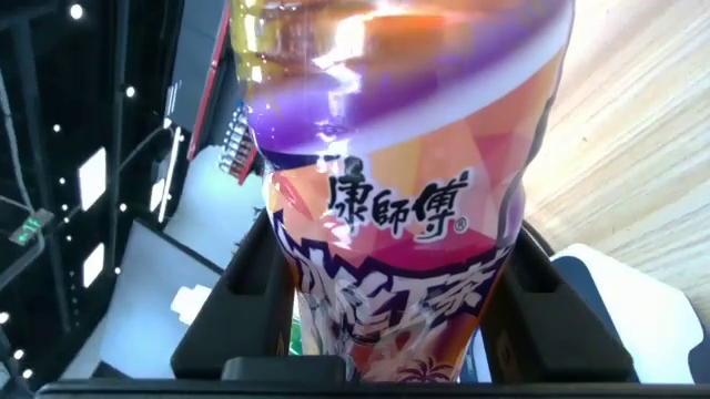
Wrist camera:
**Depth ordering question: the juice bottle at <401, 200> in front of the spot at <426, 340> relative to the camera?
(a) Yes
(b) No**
a

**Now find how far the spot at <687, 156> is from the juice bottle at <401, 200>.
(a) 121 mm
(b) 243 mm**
b

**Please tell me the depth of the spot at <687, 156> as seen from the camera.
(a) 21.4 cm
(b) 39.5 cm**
a

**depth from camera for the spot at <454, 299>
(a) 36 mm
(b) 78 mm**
b

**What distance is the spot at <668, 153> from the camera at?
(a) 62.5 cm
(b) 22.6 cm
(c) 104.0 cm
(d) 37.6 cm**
b

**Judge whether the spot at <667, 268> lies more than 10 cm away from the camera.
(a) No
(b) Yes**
b

